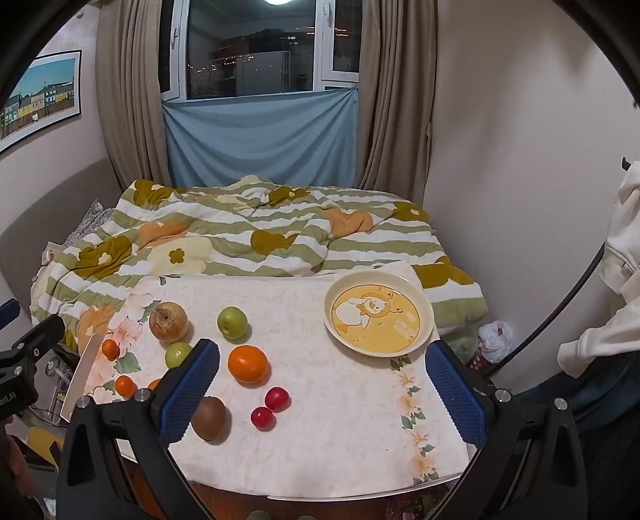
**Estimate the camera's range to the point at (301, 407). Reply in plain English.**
Around 307 mm.

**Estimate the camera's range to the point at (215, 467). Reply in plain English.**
Around 222 mm.

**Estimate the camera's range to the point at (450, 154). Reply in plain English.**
Around 1020 mm.

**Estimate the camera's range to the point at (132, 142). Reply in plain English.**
Around 1048 mm.

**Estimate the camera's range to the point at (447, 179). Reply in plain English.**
Around 1087 mm.

